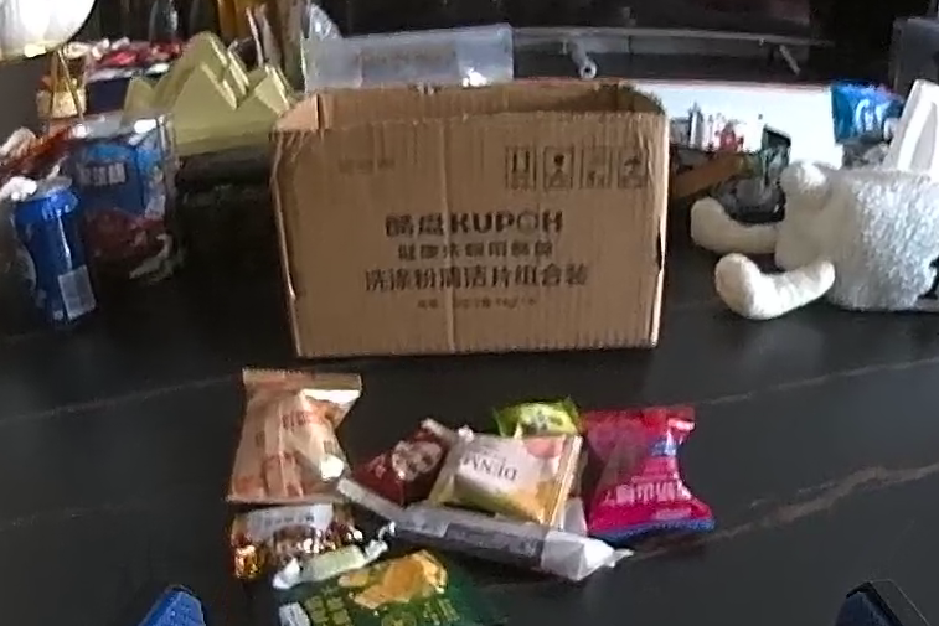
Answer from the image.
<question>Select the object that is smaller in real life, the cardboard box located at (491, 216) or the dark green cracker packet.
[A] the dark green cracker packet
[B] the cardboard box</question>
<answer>A</answer>
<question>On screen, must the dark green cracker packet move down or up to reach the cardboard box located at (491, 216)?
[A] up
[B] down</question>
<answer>A</answer>
